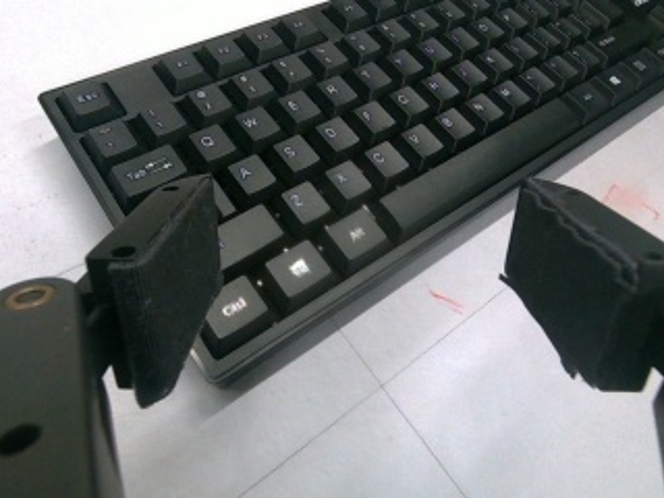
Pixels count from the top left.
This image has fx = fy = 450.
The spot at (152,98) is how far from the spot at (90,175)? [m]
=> ~0.040m
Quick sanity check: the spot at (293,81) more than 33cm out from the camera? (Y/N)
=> N
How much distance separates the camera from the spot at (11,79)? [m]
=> ~0.189m
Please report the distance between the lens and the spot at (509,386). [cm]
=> ~15.2cm
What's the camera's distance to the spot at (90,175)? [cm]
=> ~15.2cm
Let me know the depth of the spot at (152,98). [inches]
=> ~6.7in
